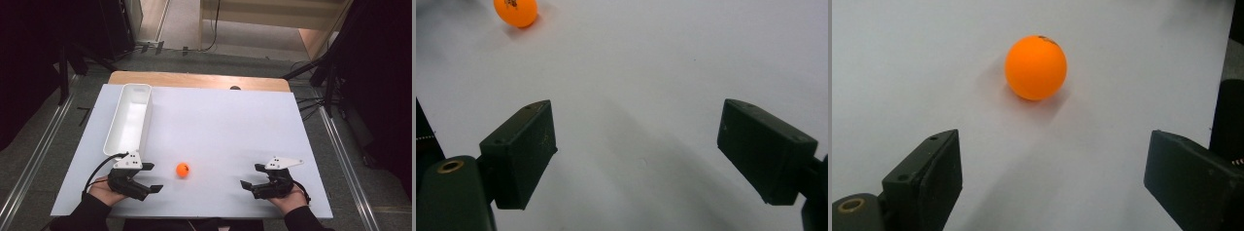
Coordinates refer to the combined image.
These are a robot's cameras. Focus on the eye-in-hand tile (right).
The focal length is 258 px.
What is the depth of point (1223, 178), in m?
0.068
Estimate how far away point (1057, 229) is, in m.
0.141
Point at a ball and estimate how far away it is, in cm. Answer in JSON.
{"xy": [1037, 66], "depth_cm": 15.0}
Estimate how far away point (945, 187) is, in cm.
8.3
